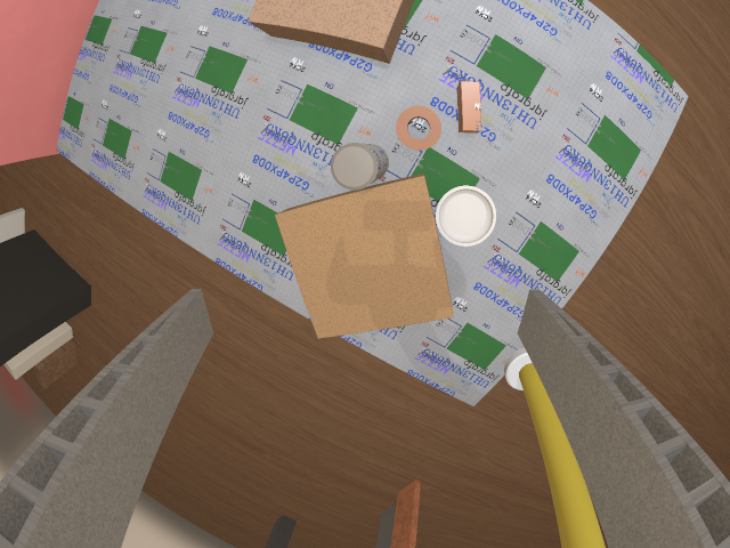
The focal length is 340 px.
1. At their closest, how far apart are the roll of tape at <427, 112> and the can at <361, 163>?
1.1 inches
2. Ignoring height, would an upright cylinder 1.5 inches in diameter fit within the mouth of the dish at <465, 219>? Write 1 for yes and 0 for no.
1
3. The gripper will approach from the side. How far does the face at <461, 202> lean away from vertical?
90°
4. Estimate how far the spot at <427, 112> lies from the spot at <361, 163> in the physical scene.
6.0 inches
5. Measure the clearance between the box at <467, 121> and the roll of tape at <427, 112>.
1.0 inches
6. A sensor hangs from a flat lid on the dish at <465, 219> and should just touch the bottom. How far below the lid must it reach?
0.4 inches
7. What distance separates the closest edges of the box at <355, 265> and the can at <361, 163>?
0.3 inches
